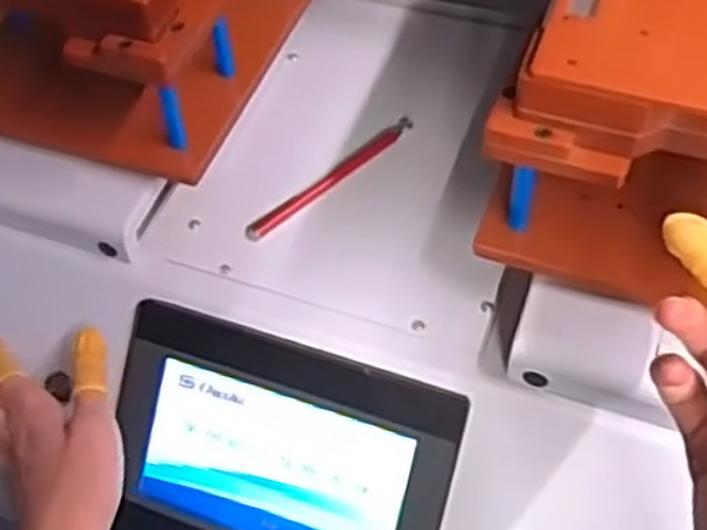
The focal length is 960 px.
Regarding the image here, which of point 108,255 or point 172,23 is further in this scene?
point 108,255

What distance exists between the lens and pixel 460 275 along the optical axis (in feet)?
1.860

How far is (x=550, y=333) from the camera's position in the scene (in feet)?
1.691

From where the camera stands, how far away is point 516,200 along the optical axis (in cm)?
50.9

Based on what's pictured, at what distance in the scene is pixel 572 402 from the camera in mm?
512

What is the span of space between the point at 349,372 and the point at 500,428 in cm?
8.7

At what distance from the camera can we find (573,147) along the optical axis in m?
0.439

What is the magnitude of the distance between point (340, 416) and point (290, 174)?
161 millimetres

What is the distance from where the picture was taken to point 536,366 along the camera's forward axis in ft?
1.684

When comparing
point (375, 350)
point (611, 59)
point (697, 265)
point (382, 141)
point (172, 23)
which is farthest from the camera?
point (382, 141)

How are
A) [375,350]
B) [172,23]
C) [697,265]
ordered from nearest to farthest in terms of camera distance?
1. [697,265]
2. [172,23]
3. [375,350]

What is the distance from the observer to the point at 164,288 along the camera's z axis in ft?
1.874

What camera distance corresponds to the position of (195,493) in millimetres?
573

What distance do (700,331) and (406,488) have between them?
0.743ft

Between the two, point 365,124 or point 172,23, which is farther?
point 365,124

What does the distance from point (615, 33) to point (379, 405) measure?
0.769ft

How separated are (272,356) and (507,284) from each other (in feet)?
0.459

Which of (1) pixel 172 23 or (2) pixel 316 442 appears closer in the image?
(1) pixel 172 23

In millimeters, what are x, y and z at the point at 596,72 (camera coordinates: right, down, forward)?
(105, -84, 420)

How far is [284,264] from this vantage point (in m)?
0.579

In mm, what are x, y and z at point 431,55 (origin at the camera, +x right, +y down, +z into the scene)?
(54, -146, 666)

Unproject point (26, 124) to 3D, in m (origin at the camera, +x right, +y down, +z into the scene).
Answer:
(-0.205, -0.088, 0.587)

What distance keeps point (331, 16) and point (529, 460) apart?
349 mm
